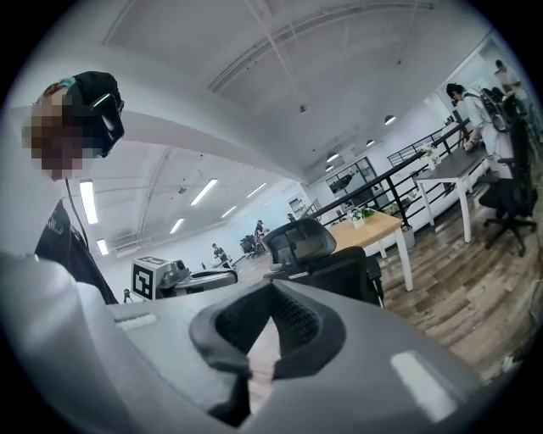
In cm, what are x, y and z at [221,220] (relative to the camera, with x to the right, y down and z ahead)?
(-291.1, 27.1, 703.0)

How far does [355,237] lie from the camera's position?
1.029 meters

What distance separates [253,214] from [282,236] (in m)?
6.308

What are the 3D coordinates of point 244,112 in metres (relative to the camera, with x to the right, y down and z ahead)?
(-0.621, -2.310, 2.351)

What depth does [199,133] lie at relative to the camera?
910mm

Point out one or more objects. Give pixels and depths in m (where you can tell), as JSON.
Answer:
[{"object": "headrest", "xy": [302, 242], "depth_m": 0.534}, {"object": "grey-brown wood-plank floor", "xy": [462, 297]}, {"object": "small green potted plant", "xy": [362, 215]}]

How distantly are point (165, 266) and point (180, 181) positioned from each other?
440.9 cm

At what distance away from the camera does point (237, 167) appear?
4.675m

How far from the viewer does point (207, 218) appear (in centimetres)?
634.2

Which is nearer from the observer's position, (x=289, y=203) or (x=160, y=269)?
(x=160, y=269)

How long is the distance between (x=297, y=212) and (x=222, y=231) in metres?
4.228

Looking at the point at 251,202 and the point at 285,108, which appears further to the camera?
the point at 251,202

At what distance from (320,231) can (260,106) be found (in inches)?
125.59

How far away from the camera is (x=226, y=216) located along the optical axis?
6896mm

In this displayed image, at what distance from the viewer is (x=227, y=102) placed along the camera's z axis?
1900 mm

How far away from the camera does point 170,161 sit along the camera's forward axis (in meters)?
2.518

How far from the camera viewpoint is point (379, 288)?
0.676 metres

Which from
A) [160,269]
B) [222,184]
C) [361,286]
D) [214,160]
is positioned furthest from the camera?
[222,184]
